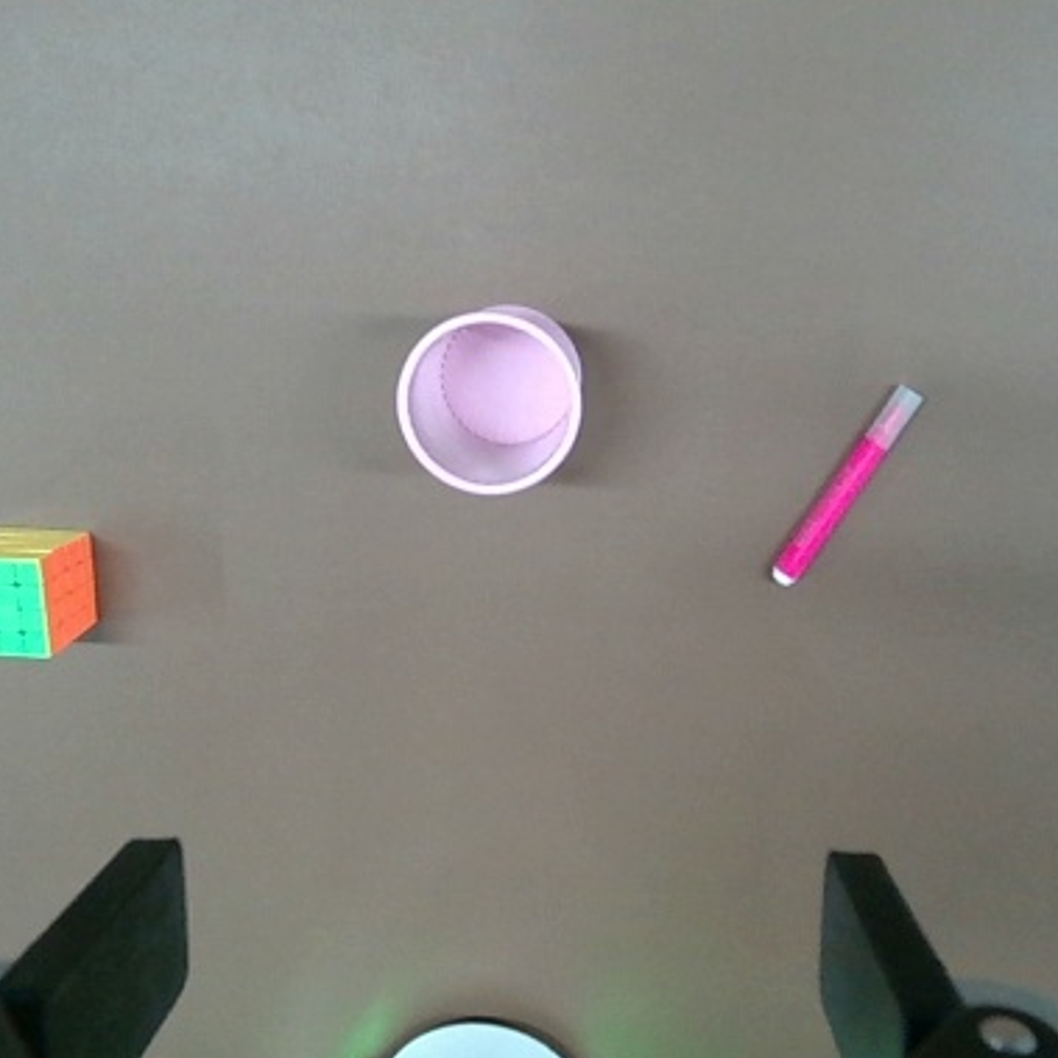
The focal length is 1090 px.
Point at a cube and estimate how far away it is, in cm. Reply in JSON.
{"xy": [20, 595], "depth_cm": 60.9}
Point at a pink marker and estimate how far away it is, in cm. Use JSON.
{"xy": [847, 484], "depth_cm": 62.4}
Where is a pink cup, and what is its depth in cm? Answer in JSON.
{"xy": [492, 378], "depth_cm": 61.8}
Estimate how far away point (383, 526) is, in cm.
65.2
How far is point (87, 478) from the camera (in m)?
0.652
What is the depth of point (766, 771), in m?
0.681
